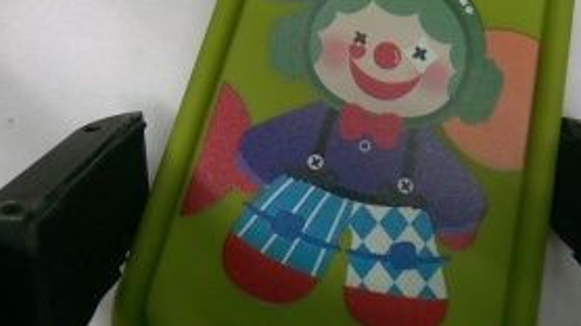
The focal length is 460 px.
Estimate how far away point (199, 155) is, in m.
0.091
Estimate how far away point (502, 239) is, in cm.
8.6
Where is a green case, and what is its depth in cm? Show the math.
Location: (341, 233)
Opposite edges: (190, 81), (558, 122)
Size in the image = √((558 - 190)² + (122 - 81)²) = 370 px
True size ≈ 7.5 cm
Depth = focal length · true size / size in the image = 460 · 7.5 / 370 = 9.3 cm
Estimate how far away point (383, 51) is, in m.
0.097
